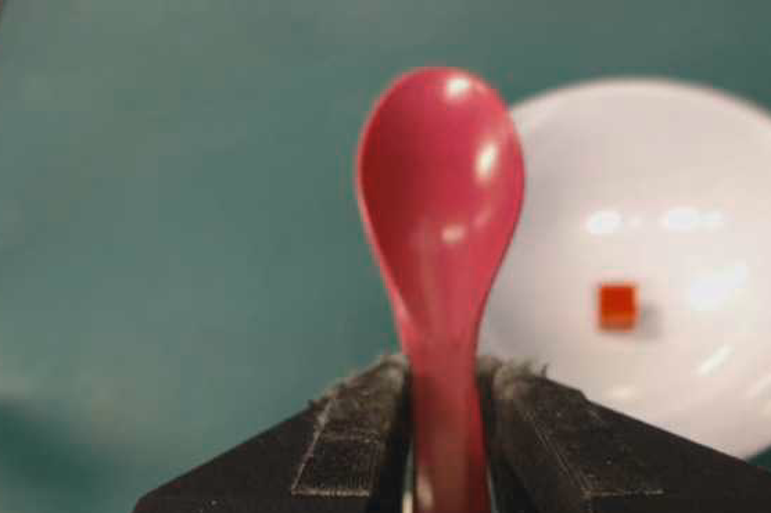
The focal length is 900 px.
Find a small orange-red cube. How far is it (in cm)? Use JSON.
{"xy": [616, 297], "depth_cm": 34.1}
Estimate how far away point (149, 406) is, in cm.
38.1
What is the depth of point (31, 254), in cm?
42.9
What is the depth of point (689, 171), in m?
0.345
